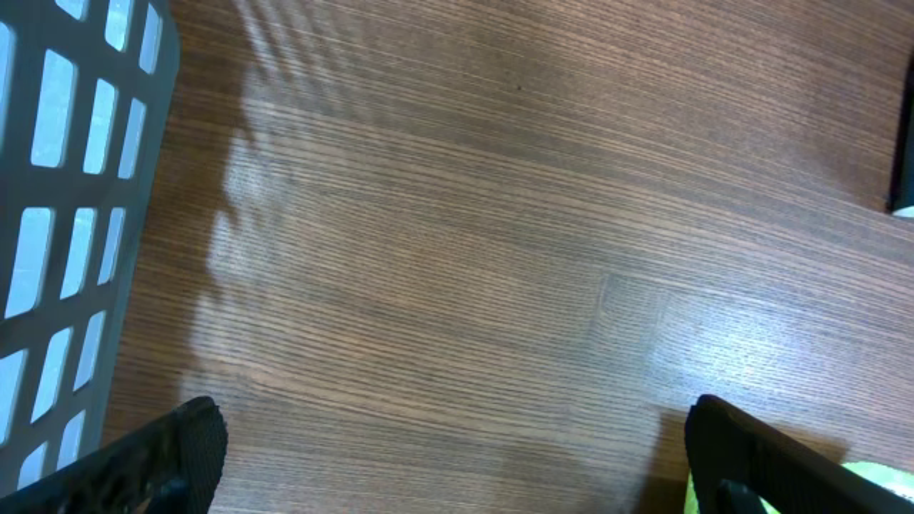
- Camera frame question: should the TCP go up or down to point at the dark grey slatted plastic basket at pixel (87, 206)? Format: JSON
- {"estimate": "up"}
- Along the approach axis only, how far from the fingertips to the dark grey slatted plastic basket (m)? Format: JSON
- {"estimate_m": 0.072}
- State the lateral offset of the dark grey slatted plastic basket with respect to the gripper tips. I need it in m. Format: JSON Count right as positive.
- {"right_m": -0.121}
